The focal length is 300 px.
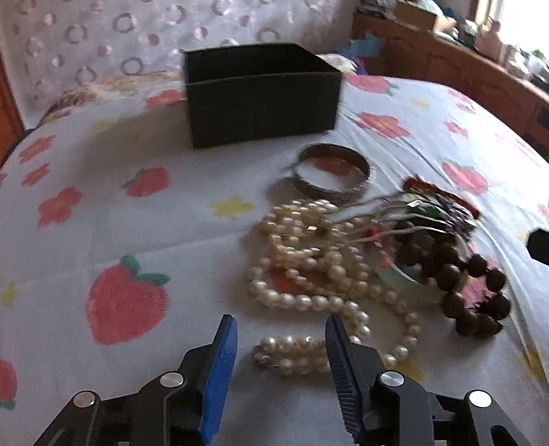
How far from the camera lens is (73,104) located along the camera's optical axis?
3.056 feet

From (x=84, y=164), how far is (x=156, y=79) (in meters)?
1.115

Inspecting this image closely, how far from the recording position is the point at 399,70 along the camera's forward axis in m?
1.602

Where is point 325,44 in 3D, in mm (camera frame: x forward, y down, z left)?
(1916, -1331, -362)

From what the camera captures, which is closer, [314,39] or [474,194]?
[474,194]

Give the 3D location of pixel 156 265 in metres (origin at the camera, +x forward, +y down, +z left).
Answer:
(0.156, 0.023, 0.065)

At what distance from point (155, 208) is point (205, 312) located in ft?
0.280

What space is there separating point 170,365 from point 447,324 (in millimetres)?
140

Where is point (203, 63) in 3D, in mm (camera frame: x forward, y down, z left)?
(287, -174, 77)

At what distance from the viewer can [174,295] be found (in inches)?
5.66

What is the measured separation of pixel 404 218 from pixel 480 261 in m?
0.051

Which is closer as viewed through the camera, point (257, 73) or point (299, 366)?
point (299, 366)

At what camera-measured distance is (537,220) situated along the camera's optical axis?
196mm

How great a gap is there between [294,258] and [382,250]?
0.157 feet

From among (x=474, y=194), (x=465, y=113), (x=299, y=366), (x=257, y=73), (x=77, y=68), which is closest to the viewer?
(x=299, y=366)

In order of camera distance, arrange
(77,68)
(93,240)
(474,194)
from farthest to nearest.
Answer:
(77,68) → (474,194) → (93,240)

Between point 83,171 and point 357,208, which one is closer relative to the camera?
point 357,208

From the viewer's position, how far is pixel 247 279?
0.152 m

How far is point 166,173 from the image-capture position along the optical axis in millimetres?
215

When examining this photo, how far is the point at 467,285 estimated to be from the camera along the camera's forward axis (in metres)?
0.149

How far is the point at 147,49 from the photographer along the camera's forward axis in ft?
5.253

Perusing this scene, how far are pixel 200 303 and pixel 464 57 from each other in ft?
5.408

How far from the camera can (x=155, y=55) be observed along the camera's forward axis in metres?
1.657
